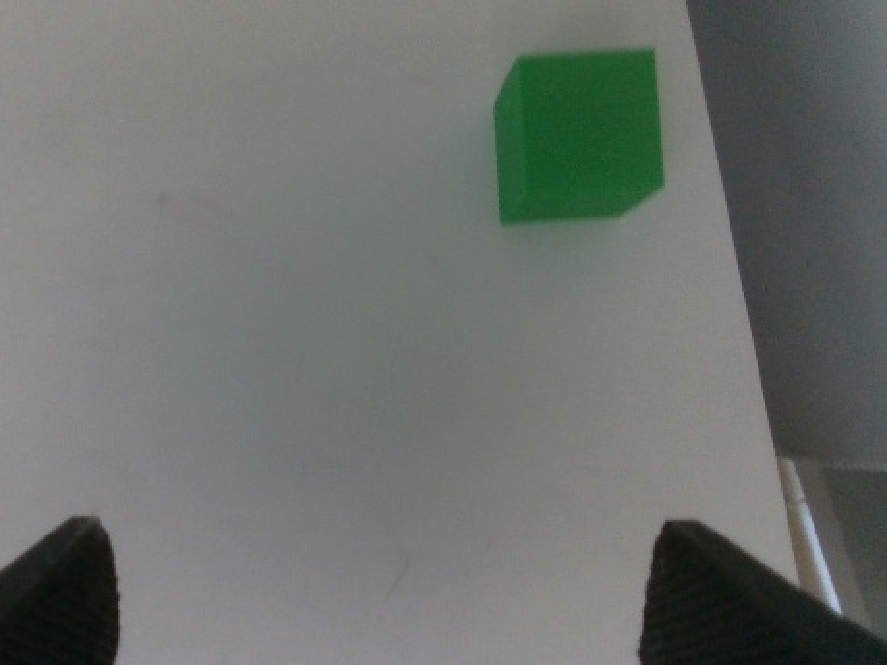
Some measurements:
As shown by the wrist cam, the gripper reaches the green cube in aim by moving up.
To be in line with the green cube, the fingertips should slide 7.7 centimetres right.
